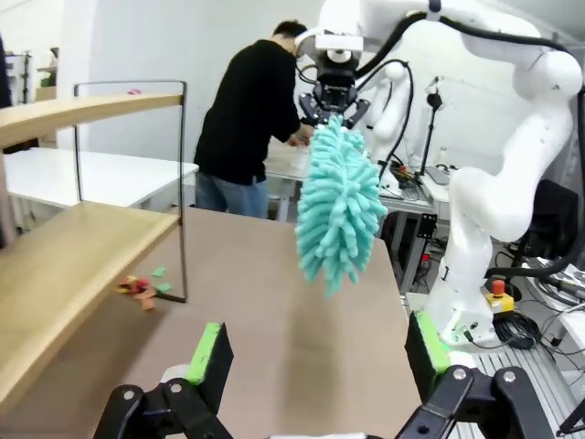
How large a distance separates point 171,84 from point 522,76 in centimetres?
251.4

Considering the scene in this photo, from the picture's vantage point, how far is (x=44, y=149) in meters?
1.514

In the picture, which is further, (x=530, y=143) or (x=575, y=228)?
(x=575, y=228)

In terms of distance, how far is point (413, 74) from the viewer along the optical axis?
2.842m

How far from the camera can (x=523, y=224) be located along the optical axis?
528mm

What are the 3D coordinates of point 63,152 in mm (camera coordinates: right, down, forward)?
(-1308, -464, 1459)

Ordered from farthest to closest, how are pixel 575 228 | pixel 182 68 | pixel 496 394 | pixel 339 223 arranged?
pixel 182 68 → pixel 575 228 → pixel 339 223 → pixel 496 394

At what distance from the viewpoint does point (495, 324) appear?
2.476ft

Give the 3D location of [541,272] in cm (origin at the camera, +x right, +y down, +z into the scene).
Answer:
(48.2, 7.2, 53.1)

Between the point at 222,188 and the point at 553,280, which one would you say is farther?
the point at 222,188

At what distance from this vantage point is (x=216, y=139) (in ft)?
4.410

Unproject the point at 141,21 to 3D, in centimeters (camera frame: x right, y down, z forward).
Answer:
(-106.7, -144.4, 170.7)

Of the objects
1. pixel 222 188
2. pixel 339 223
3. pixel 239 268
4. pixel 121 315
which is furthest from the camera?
pixel 222 188

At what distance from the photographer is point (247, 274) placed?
64.4 cm

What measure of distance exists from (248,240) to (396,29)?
561 millimetres

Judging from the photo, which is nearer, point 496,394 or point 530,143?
point 496,394

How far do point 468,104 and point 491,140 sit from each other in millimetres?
471

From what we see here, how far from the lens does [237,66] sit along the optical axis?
1.251 meters

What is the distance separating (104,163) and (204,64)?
207.9cm

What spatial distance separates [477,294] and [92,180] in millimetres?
1339

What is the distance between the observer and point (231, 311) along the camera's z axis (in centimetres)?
53.9

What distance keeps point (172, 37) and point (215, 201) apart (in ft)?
5.504

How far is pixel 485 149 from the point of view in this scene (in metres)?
3.067
